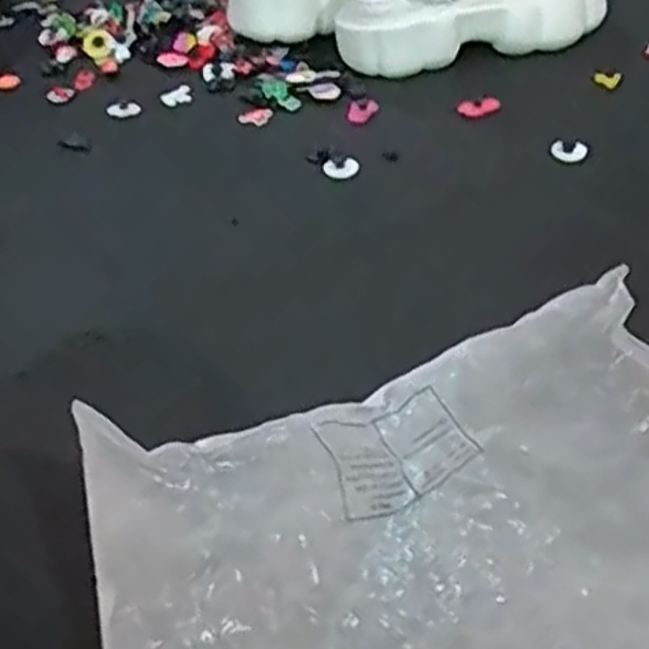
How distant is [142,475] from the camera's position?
396mm

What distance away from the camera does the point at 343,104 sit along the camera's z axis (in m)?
0.764

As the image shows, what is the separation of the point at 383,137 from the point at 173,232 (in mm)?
205

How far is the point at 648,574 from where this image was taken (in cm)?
37.3

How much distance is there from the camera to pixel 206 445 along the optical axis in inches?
16.70

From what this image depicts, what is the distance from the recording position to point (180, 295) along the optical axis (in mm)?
574

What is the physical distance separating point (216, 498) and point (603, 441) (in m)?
0.183

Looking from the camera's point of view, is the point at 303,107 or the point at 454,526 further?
the point at 303,107

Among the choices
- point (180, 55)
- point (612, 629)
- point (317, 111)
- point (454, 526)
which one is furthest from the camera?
point (180, 55)

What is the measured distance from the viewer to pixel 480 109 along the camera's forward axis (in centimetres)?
73.4

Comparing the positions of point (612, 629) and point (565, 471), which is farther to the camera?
point (565, 471)

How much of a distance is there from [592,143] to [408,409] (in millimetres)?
332

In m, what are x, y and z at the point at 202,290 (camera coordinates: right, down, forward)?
(-0.080, -0.023, 0.579)

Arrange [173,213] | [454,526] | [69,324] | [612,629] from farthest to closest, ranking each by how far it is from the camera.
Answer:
1. [173,213]
2. [69,324]
3. [454,526]
4. [612,629]

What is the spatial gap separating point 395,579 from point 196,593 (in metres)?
0.086

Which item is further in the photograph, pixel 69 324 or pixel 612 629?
pixel 69 324

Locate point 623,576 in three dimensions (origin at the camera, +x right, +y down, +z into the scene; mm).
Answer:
(125, 105, 370)

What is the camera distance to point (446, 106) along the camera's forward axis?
759mm

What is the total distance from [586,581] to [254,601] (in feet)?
0.451

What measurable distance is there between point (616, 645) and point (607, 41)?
24.97 inches

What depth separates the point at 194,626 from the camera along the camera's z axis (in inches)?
14.05

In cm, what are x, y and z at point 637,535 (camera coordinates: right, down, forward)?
(13.8, 9.3, 39.1)

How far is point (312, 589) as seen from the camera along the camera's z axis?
0.386 meters
